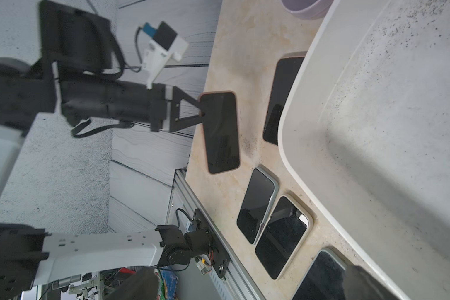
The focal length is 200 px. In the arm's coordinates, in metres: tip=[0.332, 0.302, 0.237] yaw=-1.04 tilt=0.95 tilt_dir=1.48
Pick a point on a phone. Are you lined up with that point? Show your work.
Phone: at (291, 222)
Spot straight below the gripper: (390, 203)
Error right in the image ≈ -0.146 m
Error up in the image ≈ -0.053 m
Image right, in the arm's axes = (cos(yaw), sin(yaw)) = (cos(-1.04), sin(-1.04)) = (0.506, -0.862)
Image up, in the arm's axes = (-sin(yaw), cos(yaw)) = (0.862, 0.506)
Move = error right × image right + error up × image up = -0.146 × (0.506, -0.862) + (-0.053) × (0.862, 0.506) = (-0.120, 0.099) m
Target = tip + move = (0.332, 0.302) + (-0.120, 0.099) = (0.212, 0.401) m
Length of the move = √((-0.120)² + 0.099²) = 0.156 m
Lined up (within 0.02 m)? 0.156 ≥ 0.02, so no
